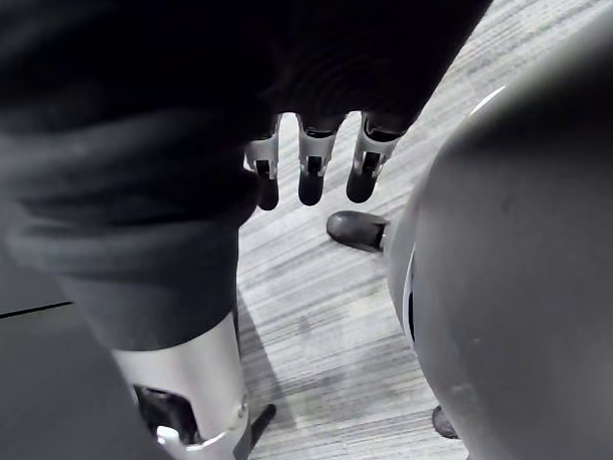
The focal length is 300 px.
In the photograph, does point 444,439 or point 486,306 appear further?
point 444,439

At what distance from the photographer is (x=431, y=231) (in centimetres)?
13.5

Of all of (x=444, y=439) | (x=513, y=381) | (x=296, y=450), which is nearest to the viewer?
(x=513, y=381)

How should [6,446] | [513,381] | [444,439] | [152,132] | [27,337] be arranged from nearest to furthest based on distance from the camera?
[152,132] < [513,381] < [6,446] < [27,337] < [444,439]

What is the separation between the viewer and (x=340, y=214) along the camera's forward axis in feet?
1.96

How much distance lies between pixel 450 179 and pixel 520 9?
0.58 m

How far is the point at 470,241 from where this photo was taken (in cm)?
10.2

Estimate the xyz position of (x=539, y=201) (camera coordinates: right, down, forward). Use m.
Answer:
(0.058, -0.007, 0.077)

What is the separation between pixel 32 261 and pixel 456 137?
5.63 inches

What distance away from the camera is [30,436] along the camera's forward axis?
0.30m

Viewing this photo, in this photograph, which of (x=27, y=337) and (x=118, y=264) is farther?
(x=27, y=337)

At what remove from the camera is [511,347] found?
0.08 m

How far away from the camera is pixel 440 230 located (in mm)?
125

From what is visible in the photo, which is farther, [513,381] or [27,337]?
[27,337]

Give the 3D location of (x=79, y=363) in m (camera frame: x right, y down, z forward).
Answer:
(-0.279, 0.164, 0.364)

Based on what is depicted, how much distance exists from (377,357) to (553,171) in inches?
23.47

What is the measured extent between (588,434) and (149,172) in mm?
105

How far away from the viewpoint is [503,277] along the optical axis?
8.7 centimetres

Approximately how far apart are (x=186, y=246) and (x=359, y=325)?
1.945 ft

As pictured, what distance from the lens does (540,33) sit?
487 mm

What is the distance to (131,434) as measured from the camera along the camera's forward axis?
0.38 m

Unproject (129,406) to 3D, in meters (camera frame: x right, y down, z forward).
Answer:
(-0.233, 0.232, 0.390)

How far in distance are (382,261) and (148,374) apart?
55.1 cm
